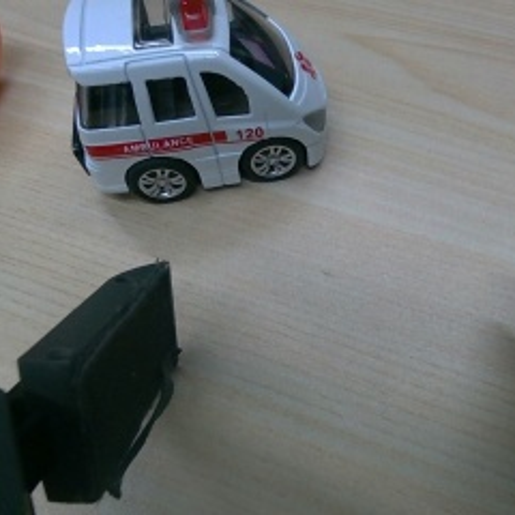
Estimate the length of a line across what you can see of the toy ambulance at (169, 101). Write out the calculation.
Actual size: about 5.7 cm
Opposite edges: (76, 101), (327, 101)
Size in the image = 327 - 76 = 251 px
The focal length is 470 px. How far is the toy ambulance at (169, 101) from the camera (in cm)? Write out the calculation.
Distance = focal length * actual size / size in the image = 470 * 5.7 / 251 = 10.7 cm
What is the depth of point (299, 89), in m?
0.11
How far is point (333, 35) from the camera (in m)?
0.16
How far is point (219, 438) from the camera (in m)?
0.09
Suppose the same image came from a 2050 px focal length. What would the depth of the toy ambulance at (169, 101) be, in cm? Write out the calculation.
Distance = focal length * actual size / size in the image = 2050 * 5.7 / 251 = 46.6 cm
